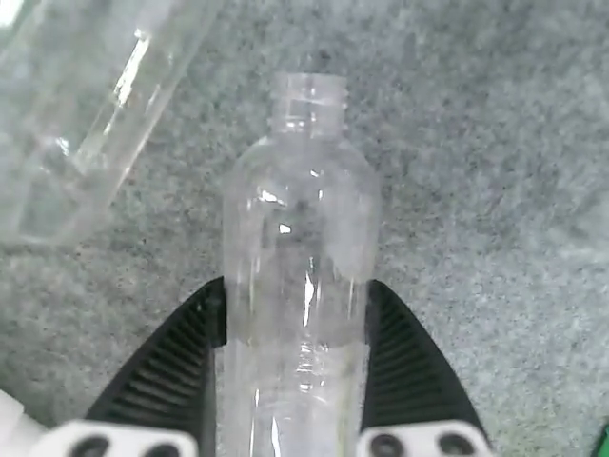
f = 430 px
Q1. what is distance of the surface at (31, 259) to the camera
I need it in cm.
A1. Maybe 12.7 centimetres.

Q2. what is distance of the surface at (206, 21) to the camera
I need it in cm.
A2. Maybe 10.9 centimetres.

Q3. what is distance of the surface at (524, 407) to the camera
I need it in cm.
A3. Maybe 16.3 centimetres.

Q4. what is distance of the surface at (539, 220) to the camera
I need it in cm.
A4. Maybe 13.7 centimetres.

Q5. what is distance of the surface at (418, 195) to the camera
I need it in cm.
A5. Maybe 13.1 centimetres.

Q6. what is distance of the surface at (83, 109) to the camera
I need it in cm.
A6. Maybe 11.4 centimetres.

